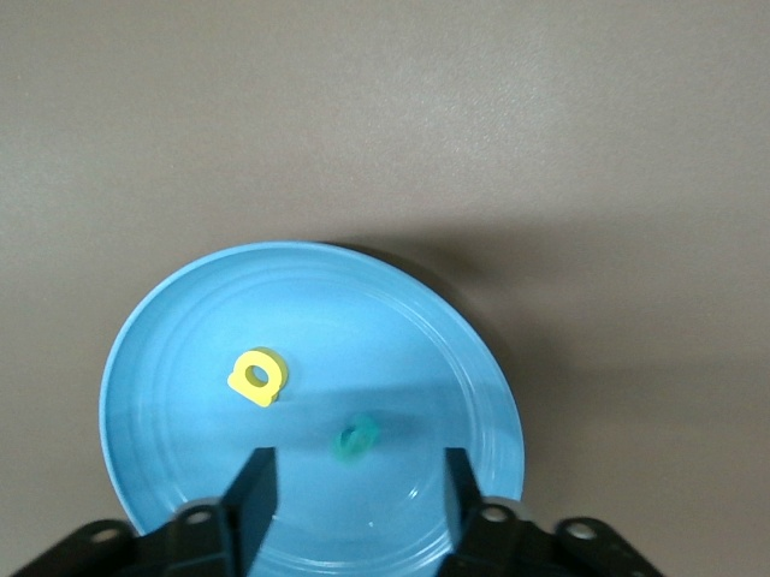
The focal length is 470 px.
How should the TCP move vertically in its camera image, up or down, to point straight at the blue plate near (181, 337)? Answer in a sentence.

For the jaws to point directly at the blue plate near (181, 337), the camera frame direction is up.

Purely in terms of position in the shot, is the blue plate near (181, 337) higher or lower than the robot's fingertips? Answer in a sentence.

The blue plate near (181, 337) is higher in the shot.

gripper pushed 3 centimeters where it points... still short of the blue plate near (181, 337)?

yes

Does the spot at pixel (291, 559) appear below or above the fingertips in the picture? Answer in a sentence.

The spot at pixel (291, 559) appears below the fingertips in the picture.

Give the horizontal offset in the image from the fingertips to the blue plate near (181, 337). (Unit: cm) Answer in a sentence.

Laterally, the blue plate near (181, 337) lies away from the gripper tips by 8.8 centimeters to the left.

